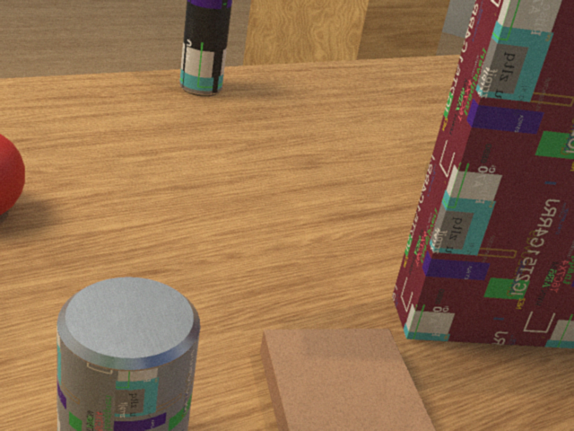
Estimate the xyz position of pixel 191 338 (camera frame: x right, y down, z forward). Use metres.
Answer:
(-0.050, 0.063, 0.393)

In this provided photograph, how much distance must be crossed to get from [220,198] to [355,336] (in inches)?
9.33

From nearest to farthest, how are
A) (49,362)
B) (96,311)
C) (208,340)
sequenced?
(96,311)
(49,362)
(208,340)

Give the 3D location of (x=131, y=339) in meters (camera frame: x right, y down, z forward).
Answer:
(-0.078, 0.063, 0.382)

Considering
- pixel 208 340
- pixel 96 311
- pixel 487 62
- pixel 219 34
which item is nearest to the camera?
pixel 96 311

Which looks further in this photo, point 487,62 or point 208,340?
point 208,340

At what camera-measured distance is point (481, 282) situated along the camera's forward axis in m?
0.568

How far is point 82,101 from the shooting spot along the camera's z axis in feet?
2.844

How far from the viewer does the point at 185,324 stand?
0.398 m

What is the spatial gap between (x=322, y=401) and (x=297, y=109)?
52.2cm

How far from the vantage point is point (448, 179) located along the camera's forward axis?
0.530m

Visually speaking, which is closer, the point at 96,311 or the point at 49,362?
the point at 96,311

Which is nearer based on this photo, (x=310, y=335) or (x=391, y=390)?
(x=391, y=390)

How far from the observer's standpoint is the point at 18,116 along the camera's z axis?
812 millimetres

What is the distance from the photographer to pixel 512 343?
0.604 meters

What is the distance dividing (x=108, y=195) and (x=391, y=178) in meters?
0.305

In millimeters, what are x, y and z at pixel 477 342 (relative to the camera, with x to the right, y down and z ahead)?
(151, 100, 600)

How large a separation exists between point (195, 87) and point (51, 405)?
0.522 m

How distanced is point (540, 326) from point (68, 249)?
15.15 inches

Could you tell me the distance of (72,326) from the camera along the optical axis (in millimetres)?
384

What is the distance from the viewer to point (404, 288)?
0.605m

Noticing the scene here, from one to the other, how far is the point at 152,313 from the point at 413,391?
0.202 m

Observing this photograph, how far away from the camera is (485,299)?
1.894 ft
